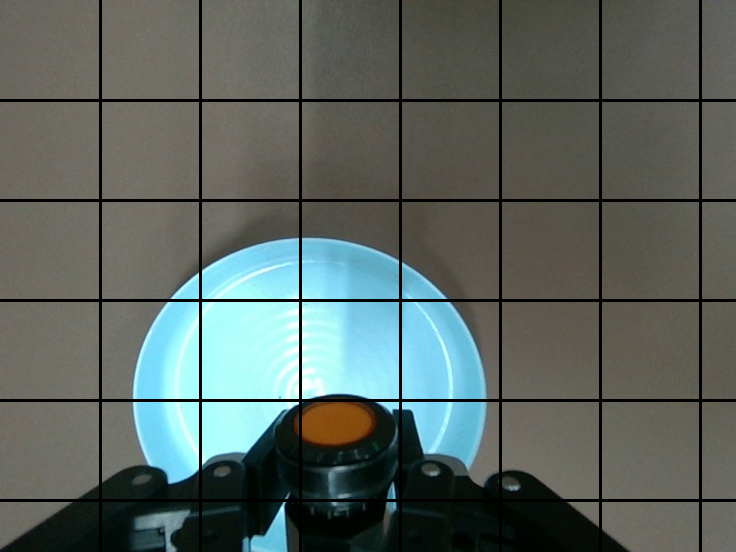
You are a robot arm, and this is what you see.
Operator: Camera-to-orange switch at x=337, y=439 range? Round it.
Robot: 12 cm
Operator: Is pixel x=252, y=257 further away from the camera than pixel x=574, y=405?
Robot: no
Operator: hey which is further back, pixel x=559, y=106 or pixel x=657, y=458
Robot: pixel x=657, y=458
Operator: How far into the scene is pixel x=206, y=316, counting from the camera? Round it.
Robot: 24 cm
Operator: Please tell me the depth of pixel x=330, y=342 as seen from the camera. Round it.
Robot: 24 cm
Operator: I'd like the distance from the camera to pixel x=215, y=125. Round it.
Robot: 22 cm
